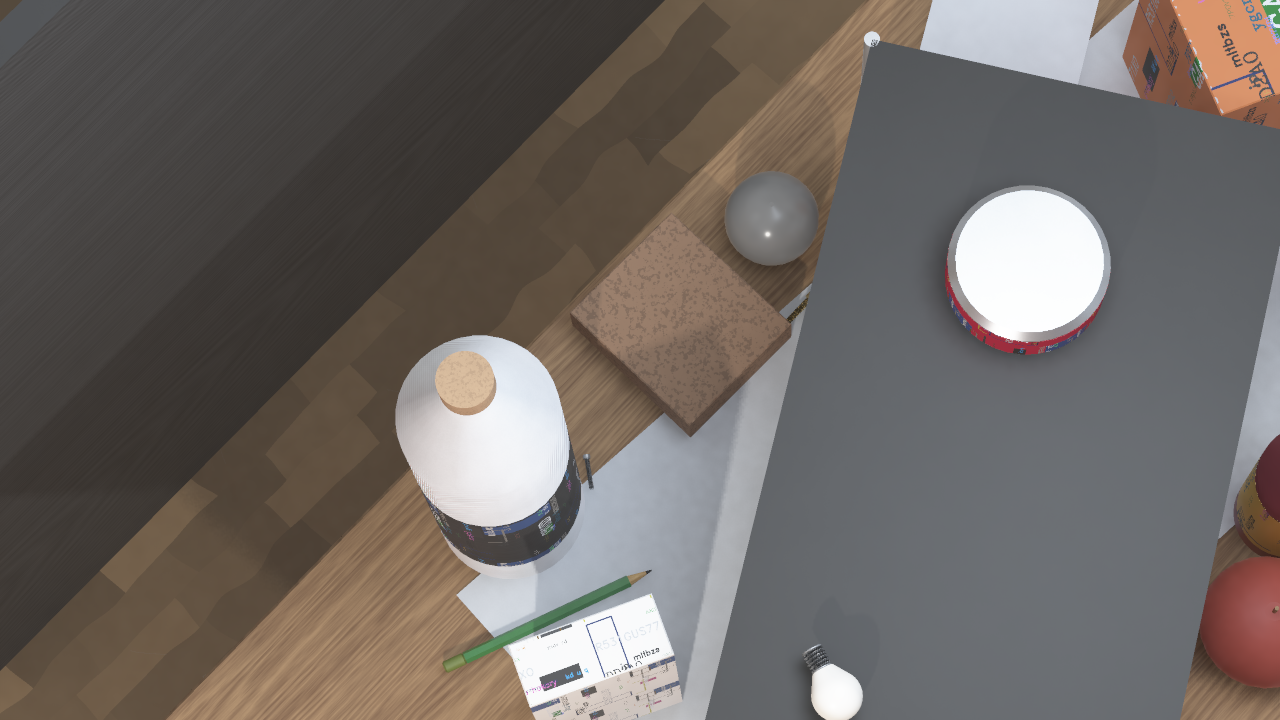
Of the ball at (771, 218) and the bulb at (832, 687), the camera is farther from the ball.
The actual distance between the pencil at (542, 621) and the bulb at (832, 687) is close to 1 foot.
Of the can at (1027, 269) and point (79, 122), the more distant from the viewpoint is point (79, 122).
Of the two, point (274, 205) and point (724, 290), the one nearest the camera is point (724, 290).
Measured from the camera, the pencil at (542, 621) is 6 feet away.
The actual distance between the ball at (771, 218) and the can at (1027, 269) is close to 1 foot.
